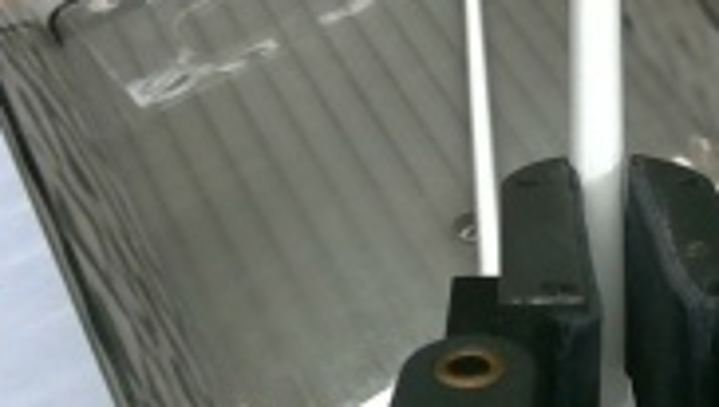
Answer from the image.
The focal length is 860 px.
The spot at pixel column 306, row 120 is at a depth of 0.251m.
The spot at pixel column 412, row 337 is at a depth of 0.220m.
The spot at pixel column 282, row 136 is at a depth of 0.250m.
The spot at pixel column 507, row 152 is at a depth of 0.238m.
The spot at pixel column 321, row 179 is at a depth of 0.243m.
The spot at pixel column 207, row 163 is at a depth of 0.250m.
